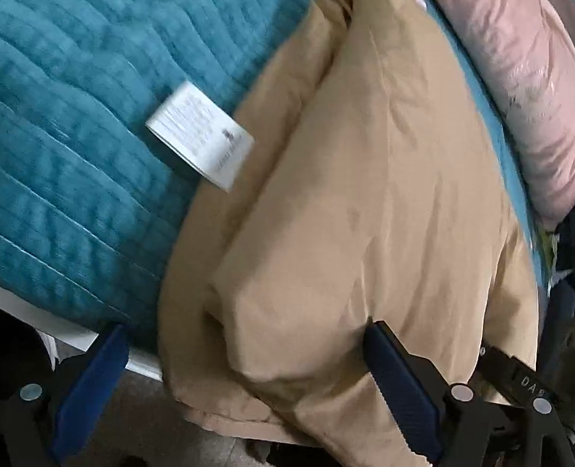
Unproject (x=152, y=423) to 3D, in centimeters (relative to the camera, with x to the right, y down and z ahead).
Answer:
(-25.2, 37.0, 51.3)

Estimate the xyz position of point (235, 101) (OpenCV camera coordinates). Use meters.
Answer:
(-0.022, -0.059, 0.136)

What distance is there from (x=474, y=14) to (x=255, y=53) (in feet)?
1.43

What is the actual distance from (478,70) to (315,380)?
0.58 m

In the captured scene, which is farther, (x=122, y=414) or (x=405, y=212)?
(x=122, y=414)

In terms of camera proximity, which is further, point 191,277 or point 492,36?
point 492,36

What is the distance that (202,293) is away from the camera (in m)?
0.11

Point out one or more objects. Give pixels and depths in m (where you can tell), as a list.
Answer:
- teal quilt (35, 119): 0.082 m
- pink pillow (527, 56)
- large tan garment (358, 193): 0.108 m
- white care label (199, 135): 0.112 m

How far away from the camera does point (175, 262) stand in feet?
0.36

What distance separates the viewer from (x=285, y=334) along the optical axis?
3.75 inches

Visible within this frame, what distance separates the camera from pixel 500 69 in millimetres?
405

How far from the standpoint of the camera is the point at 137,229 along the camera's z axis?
0.355 ft

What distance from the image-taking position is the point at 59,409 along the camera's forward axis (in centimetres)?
5.3

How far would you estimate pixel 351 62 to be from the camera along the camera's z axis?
0.396 feet

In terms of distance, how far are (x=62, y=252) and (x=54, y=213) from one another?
13 millimetres

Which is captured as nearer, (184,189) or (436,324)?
(184,189)

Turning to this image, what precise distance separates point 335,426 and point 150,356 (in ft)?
0.26

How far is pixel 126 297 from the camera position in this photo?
106 mm
